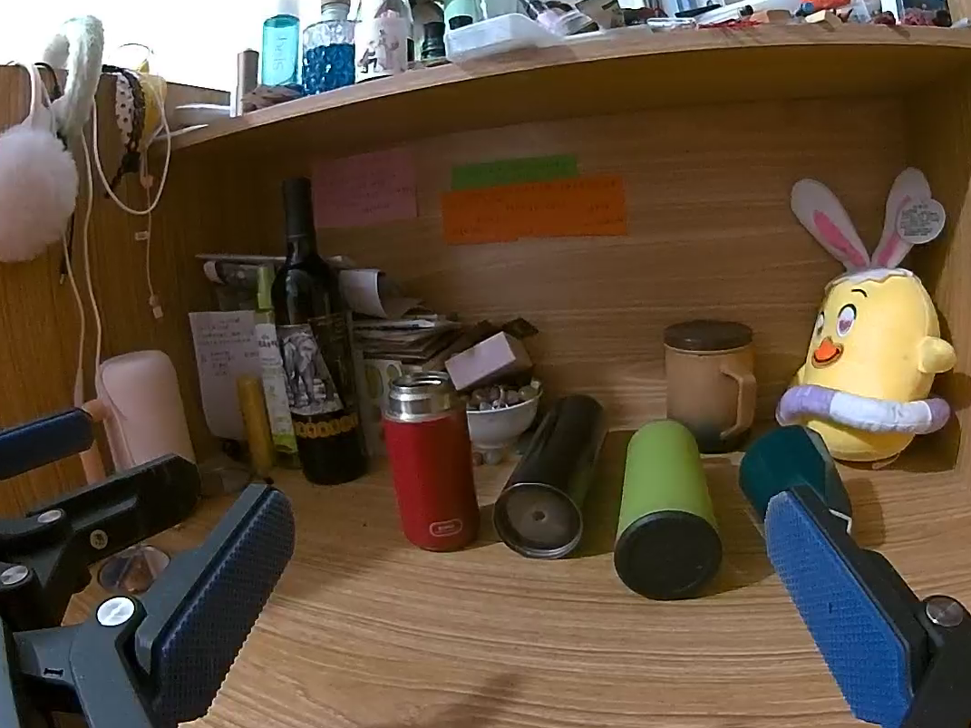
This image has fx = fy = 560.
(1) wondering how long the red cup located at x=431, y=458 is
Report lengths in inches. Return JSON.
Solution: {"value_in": 5.2}
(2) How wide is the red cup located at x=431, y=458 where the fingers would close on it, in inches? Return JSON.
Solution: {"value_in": 2.4}
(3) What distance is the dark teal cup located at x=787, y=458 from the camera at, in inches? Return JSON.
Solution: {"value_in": 14.1}
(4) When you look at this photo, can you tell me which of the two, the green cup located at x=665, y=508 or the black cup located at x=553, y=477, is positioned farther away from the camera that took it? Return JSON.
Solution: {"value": "black cup"}
